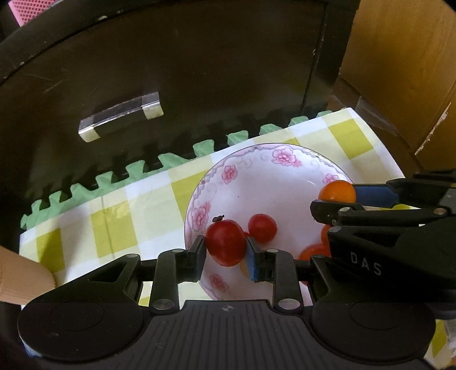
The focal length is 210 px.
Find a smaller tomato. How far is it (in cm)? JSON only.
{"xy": [262, 227], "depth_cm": 19.2}
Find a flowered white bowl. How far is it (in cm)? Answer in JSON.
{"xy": [228, 174], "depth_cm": 22.3}
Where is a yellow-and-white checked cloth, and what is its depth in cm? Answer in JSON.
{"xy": [120, 222], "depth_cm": 22.5}
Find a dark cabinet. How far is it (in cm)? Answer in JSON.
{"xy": [199, 71], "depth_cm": 18.6}
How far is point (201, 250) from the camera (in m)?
0.13
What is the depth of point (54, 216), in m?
0.23
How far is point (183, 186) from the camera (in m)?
0.24
